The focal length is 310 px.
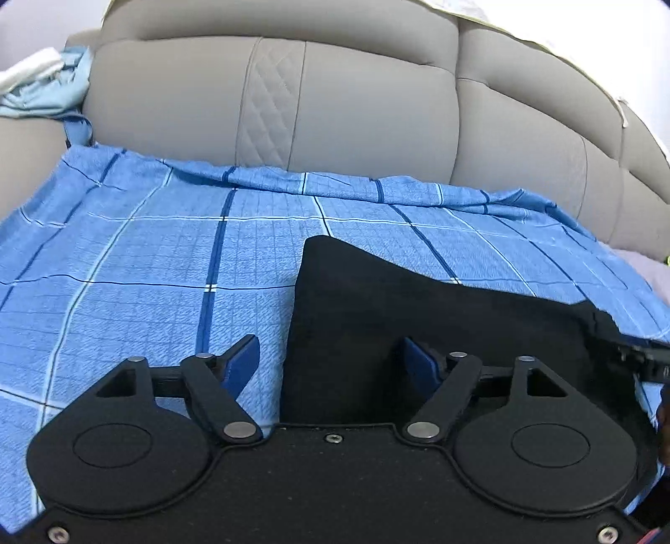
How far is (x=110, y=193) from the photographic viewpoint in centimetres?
31.7

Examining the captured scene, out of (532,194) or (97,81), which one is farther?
(532,194)

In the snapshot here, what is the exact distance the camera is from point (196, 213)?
12.06 inches

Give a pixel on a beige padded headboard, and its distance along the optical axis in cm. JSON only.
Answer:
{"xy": [356, 104], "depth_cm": 43.7}

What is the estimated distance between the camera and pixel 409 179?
1.451 ft

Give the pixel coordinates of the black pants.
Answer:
(419, 317)

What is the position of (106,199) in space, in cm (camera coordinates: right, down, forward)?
(-28.1, -7.8, 30.0)

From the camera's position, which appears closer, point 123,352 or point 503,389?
point 503,389

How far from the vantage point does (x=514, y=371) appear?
3.07 inches

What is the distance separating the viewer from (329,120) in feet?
1.425

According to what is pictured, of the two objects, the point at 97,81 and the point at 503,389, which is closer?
the point at 503,389

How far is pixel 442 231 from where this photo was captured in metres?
0.362

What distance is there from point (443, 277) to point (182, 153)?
1.308 feet

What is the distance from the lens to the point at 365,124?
0.449 metres

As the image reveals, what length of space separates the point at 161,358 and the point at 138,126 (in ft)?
1.341

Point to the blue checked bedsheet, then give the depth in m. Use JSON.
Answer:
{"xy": [146, 259], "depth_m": 0.229}

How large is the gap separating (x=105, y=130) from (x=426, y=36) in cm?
58.1

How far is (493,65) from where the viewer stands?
474 millimetres

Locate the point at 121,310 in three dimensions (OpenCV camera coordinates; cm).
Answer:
(-15.1, 3.4, 17.9)

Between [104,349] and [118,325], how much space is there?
22mm
